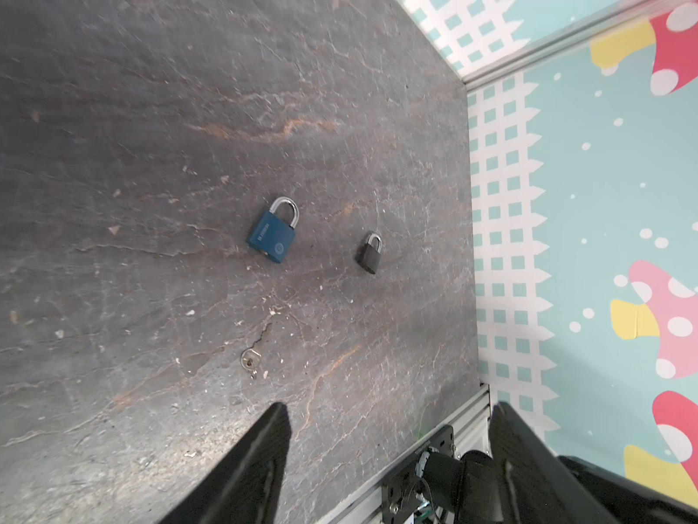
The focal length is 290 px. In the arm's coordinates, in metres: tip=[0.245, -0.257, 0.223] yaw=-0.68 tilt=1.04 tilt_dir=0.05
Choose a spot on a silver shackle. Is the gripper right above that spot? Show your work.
Silver shackle: at (282, 199)
Going straight down, the gripper lands at: (163, 353)
Error right in the picture ≈ 0.087 m
Error up in the picture ≈ 0.134 m
Picture right, in the arm's axes = (cos(yaw), sin(yaw)) = (cos(-0.68), sin(-0.68)) = (0.778, -0.629)
Picture up, in the arm's axes = (-sin(yaw), cos(yaw)) = (0.629, 0.778)
Move = error right × picture right + error up × picture up = 0.087 × (0.778, -0.629) + 0.134 × (0.629, 0.778) = (0.152, 0.050) m
Target = tip + move = (0.245, -0.257) + (0.152, 0.050) = (0.397, -0.207) m
Length of the move = √(0.152² + 0.050²) = 0.160 m
Lined up (within 0.02 m)? 0.160 ≥ 0.02, so no
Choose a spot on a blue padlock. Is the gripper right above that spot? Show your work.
Blue padlock: at (273, 235)
Going straight down, the gripper lands at: (163, 353)
Error right in the picture ≈ 0.076 m
Error up in the picture ≈ 0.096 m
Picture right, in the arm's axes = (cos(yaw), sin(yaw)) = (cos(-0.68), sin(-0.68)) = (0.778, -0.629)
Picture up, in the arm's axes = (-sin(yaw), cos(yaw)) = (0.629, 0.778)
Move = error right × picture right + error up × picture up = 0.076 × (0.778, -0.629) + 0.096 × (0.629, 0.778) = (0.120, 0.027) m
Target = tip + move = (0.245, -0.257) + (0.120, 0.027) = (0.365, -0.230) m
Length of the move = √(0.120² + 0.027²) = 0.123 m
Lined up (within 0.02 m)? 0.123 ≥ 0.02, so no
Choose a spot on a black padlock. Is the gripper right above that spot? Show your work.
Black padlock: at (369, 257)
Going straight down, the gripper lands at: (163, 353)
Error right in the picture ≈ 0.221 m
Error up in the picture ≈ 0.091 m
Picture right, in the arm's axes = (cos(yaw), sin(yaw)) = (cos(-0.68), sin(-0.68)) = (0.778, -0.629)
Picture up, in the arm's axes = (-sin(yaw), cos(yaw)) = (0.629, 0.778)
Move = error right × picture right + error up × picture up = 0.221 × (0.778, -0.629) + 0.091 × (0.629, 0.778) = (0.229, -0.068) m
Target = tip + move = (0.245, -0.257) + (0.229, -0.068) = (0.474, -0.325) m
Length of the move = √(0.229² + (-0.068)²) = 0.239 m
Lined up (within 0.02 m)? 0.239 ≥ 0.02, so no
